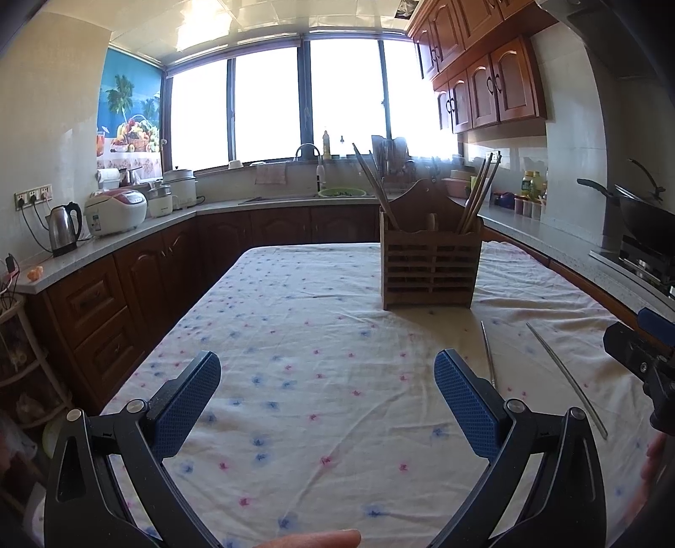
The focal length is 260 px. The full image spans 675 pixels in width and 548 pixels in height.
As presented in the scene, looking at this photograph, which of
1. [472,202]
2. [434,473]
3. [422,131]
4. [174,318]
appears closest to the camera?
[434,473]

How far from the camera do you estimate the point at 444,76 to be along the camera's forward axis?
125.1 cm

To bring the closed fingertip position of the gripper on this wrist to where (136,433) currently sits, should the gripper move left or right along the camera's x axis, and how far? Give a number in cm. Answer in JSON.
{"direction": "left", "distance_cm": 5.1}

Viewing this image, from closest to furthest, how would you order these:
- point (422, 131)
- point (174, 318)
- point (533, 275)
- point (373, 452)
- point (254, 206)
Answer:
point (373, 452)
point (533, 275)
point (174, 318)
point (254, 206)
point (422, 131)

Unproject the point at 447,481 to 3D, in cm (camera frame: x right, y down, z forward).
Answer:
(8.8, 14.7, 12.8)

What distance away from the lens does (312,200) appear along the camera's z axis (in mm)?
1399

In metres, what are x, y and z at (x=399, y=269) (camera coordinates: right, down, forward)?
(0.103, -0.011, 0.350)

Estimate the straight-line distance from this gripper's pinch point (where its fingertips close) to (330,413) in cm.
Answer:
11.1

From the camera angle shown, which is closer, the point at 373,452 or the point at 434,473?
the point at 434,473

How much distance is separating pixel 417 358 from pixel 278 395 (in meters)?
0.15

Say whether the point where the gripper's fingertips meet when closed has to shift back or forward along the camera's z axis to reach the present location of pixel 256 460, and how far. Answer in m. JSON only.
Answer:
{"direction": "forward", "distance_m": 0.027}

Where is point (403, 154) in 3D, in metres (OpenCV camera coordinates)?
(0.535, -0.839, 1.587)

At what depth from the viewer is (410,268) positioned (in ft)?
1.14

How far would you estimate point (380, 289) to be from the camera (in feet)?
1.43

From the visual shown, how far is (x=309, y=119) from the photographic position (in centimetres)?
184.1

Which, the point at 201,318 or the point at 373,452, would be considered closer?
the point at 373,452

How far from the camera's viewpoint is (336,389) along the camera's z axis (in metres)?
0.23

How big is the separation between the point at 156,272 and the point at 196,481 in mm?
1192

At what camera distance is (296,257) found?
613mm

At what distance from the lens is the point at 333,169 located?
1.81 metres

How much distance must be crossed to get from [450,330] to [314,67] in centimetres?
229.7

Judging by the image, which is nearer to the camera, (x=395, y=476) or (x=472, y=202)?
(x=395, y=476)

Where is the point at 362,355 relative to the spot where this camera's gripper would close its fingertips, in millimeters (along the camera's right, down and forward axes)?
(41, 52, 146)

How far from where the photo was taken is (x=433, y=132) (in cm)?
173.3

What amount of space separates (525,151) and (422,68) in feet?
3.44

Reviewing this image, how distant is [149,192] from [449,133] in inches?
81.56

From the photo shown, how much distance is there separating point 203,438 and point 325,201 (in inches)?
52.32
